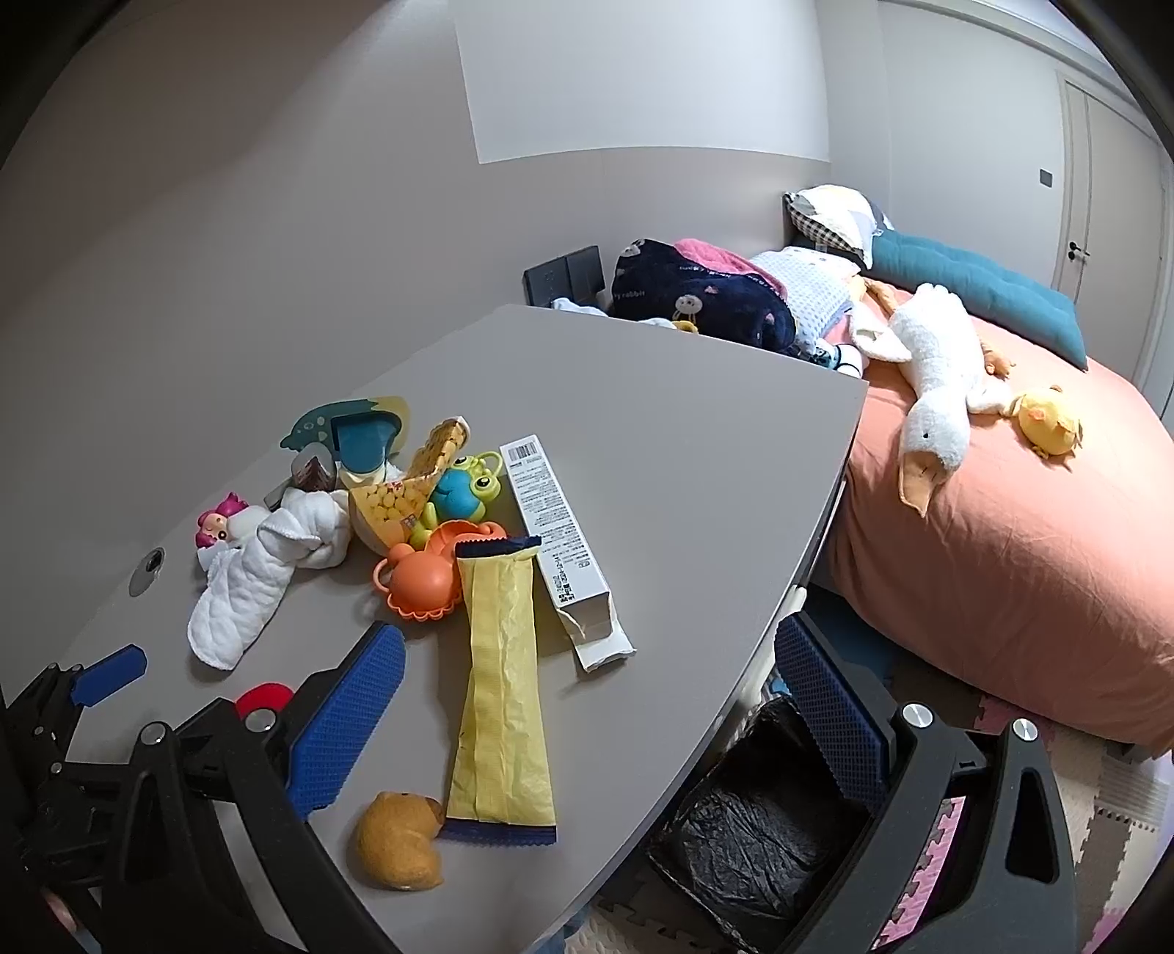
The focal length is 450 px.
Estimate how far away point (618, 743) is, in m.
0.175
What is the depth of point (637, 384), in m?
0.385
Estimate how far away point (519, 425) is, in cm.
36.1
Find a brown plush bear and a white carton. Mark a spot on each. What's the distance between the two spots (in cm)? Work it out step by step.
Brown plush bear: pixel (397, 829), depth ≈ 12.7 cm
White carton: pixel (577, 584), depth ≈ 21.0 cm
Gap across the image ≈ 11.2 cm
Depth gap = 21.0 - 12.7 = 8.3 cm
Total distance = √(gap across the image² + depth gap²) = √(11.2² + 8.3²) = 13.9 cm
